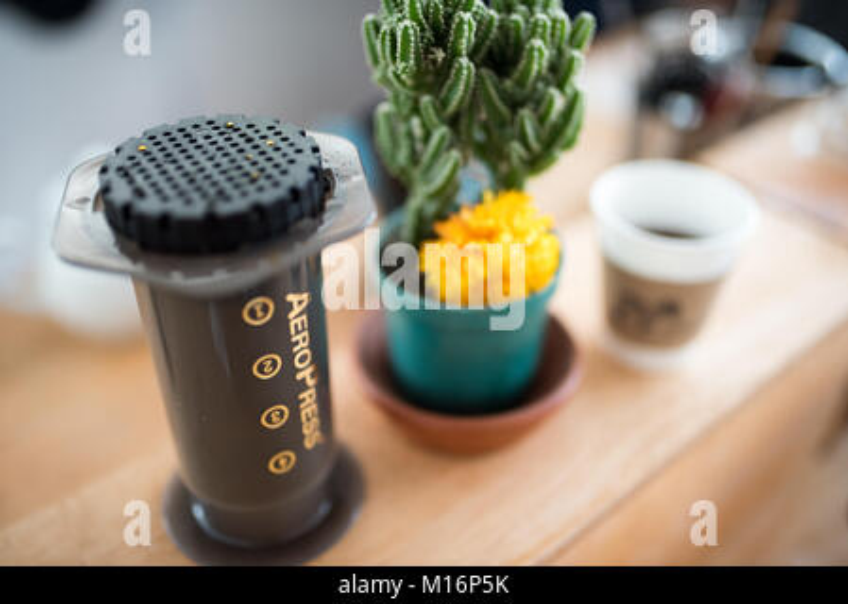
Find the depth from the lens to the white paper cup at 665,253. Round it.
47 cm
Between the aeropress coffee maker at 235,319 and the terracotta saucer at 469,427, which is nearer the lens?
the aeropress coffee maker
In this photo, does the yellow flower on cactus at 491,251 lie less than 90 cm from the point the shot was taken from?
yep
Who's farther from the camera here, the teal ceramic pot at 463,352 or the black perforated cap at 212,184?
the teal ceramic pot
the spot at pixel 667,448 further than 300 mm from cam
yep
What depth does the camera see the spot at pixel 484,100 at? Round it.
42 cm
